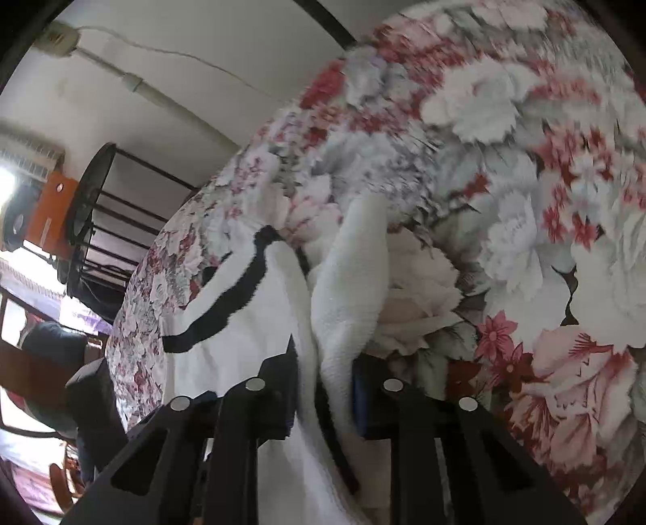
- Point to the floral cloth, then give the depth in cm.
- (x=525, y=201), 8.8 centimeters
- What's the depth of the spot at (x=217, y=233) in this frame?
- 28.8 centimeters
